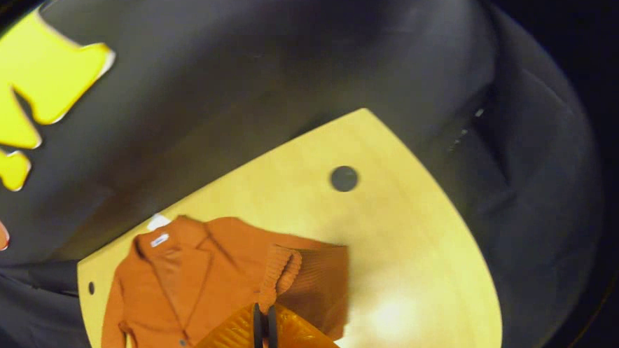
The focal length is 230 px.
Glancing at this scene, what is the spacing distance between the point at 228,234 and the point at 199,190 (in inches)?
6.54

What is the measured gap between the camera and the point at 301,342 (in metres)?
0.081

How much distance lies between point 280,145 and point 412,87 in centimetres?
35.1

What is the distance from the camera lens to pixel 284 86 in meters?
0.347

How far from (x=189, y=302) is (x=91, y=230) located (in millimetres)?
349

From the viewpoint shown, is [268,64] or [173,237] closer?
[268,64]

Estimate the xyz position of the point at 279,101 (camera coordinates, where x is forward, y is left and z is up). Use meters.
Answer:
(0.369, 0.046, 0.144)

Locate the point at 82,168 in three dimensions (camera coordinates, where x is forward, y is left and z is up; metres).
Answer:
(0.226, 0.360, 0.029)

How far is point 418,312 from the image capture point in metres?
0.244

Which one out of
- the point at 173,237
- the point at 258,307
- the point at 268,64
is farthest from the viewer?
the point at 173,237

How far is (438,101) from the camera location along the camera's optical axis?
1.662 ft

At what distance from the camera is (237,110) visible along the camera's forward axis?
340 mm

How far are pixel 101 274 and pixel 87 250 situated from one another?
0.099 meters

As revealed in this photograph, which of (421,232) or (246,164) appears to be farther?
(246,164)

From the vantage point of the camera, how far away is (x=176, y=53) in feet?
0.670

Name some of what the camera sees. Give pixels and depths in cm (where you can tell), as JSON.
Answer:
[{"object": "table", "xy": [419, 275], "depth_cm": 27.8}, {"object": "garment", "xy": [181, 282], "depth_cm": 33.0}, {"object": "sleeve", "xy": [280, 268]}]

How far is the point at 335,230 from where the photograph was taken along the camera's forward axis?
1.155 feet

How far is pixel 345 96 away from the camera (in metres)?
0.431
